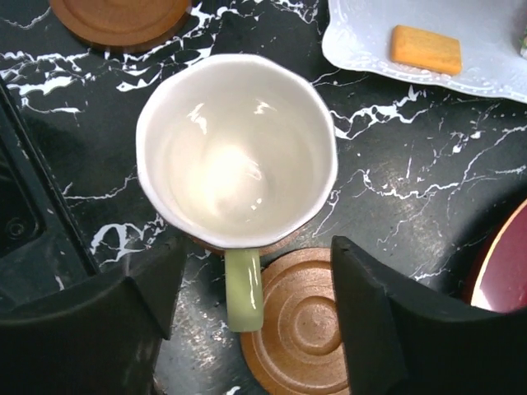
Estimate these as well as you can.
distance from fingertips to the brown round coaster near (121, 25): 21.9 centimeters
